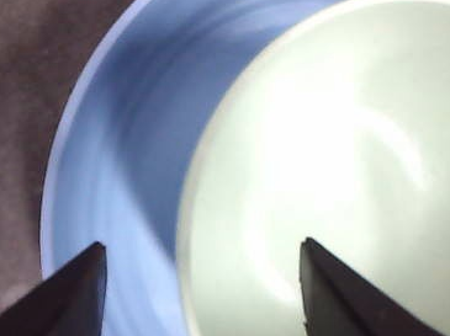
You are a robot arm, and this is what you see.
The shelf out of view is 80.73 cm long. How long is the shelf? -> The shelf is 80.73 cm long.
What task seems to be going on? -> The gripper seems to be handling or approaching the round dishes, though the exact task isn't clear.
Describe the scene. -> A pale, whitish-green round dish, likely a bowl, overlaps a blue round dish on a dark brownish surface. Two dark gripper fingers reach in from the bottom of the view. Bright light reflects off the pale dish.
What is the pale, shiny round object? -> It looks like a bowl with a whitish-green interior.
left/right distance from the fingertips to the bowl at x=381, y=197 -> Roughly 0.065 m to the right.
